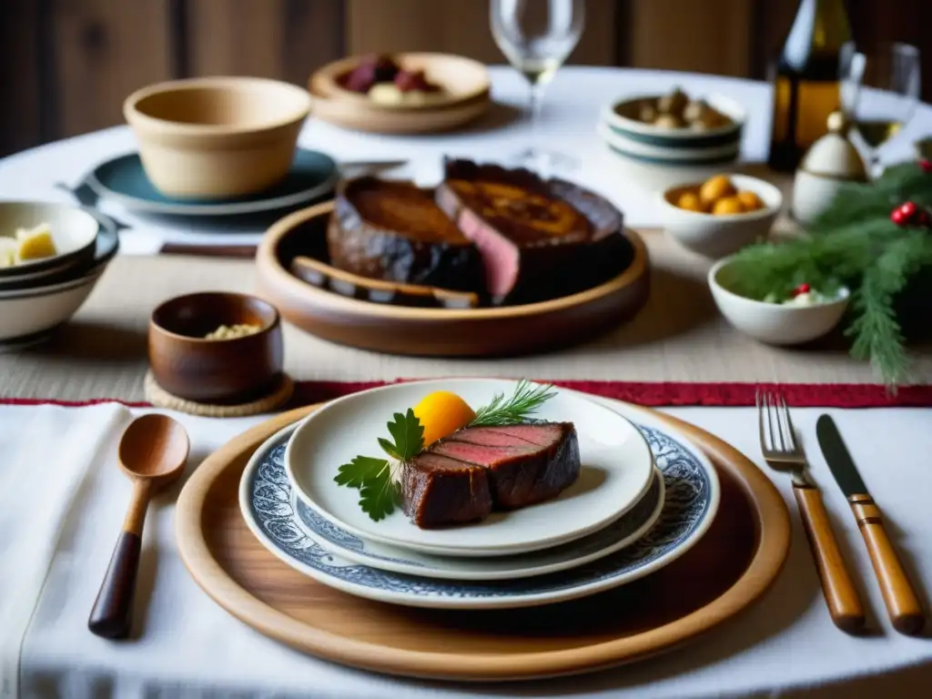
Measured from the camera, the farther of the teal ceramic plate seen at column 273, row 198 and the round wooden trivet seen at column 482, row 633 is the teal ceramic plate.
